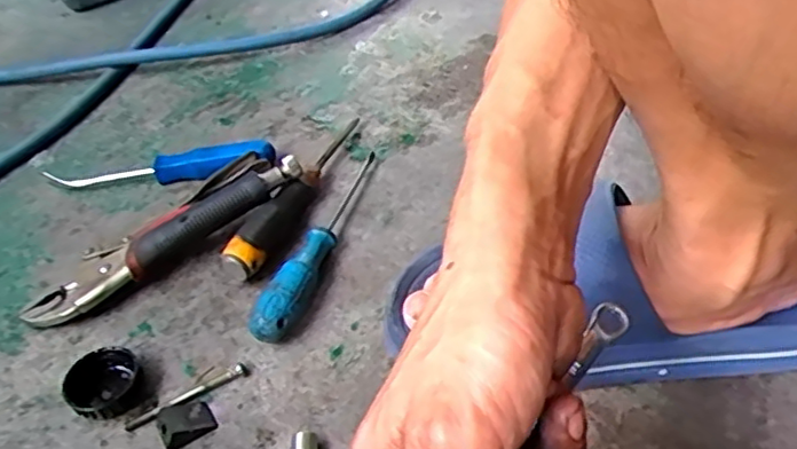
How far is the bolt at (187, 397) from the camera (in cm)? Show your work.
Edges: (124, 426), (247, 366)
Actual size across the line of sight: about 8.4 cm
Size in pixels = sqrt((247 - 124)^2 + (426 - 366)^2) = 137 px
Focal length: about 690 px
Distance = focal length * actual size / size in pixels = 690 * 8.4 / 137 = 42.3 cm
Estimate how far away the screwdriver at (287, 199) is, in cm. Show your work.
Edges: (359, 119), (226, 275)
Actual size across the line of sight: about 16.3 cm
Size in pixels = sqrt((359 - 226)^2 + (275 - 119)^2) = 205 px
Distance = focal length * actual size / size in pixels = 690 * 16.3 / 205 = 54.9 cm
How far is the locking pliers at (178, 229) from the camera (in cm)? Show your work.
Edges: (24, 323), (293, 154)
Actual size across the line of sight: about 23.6 cm
Size in pixels = sqrt((293 - 24)^2 + (323 - 154)^2) = 318 px
Distance = focal length * actual size / size in pixels = 690 * 23.6 / 318 = 51.2 cm
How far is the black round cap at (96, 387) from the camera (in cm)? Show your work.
Edges: (62, 382), (136, 382)
Actual size across the line of sight: about 4.7 cm
Size in pixels = 136 - 62 = 74 px
Distance = focal length * actual size / size in pixels = 690 * 4.7 / 74 = 43.8 cm
